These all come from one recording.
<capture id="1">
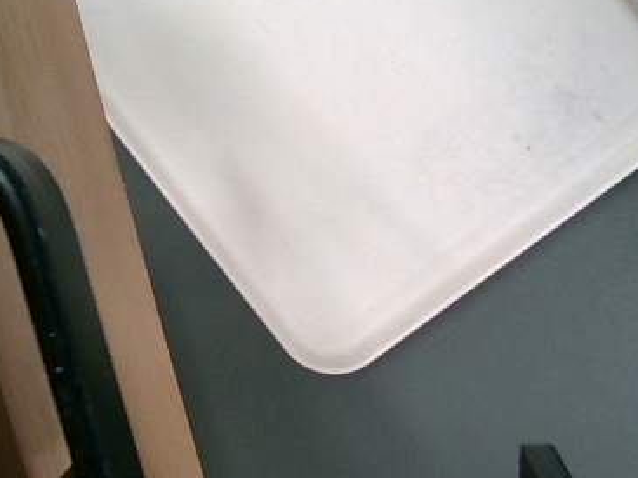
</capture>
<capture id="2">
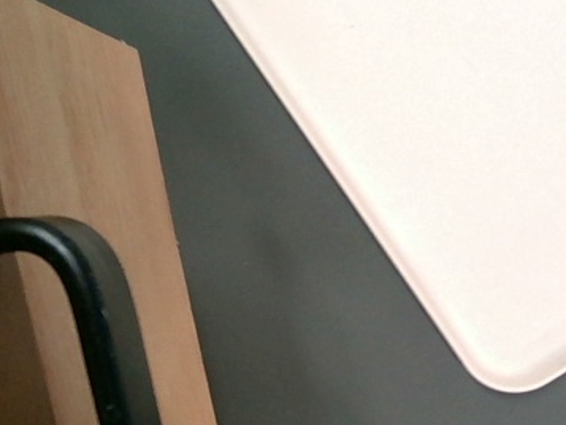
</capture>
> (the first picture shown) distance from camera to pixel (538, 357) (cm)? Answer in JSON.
{"estimate_cm": 37.9}
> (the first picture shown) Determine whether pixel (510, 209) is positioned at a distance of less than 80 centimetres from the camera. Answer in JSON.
{"estimate": true}
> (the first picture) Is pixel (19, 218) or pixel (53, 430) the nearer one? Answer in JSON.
{"estimate": "pixel (19, 218)"}
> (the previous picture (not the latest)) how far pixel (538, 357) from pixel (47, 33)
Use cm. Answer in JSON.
{"estimate_cm": 29.8}
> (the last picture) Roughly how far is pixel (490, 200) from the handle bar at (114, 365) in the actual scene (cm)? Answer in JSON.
{"estimate_cm": 28.9}
